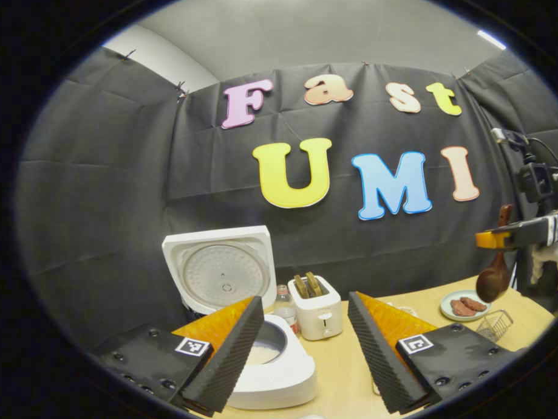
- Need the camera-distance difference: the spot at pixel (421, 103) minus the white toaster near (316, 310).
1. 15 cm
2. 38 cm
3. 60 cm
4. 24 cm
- 4.
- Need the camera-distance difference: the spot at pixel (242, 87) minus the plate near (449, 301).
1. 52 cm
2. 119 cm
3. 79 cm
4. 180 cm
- 1.
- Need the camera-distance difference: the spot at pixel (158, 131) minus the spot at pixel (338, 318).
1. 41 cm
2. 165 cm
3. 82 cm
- 1.
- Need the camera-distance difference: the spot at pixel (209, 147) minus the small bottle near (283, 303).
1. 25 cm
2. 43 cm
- 2.
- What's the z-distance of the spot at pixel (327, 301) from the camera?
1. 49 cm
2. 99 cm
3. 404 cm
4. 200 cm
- 1.
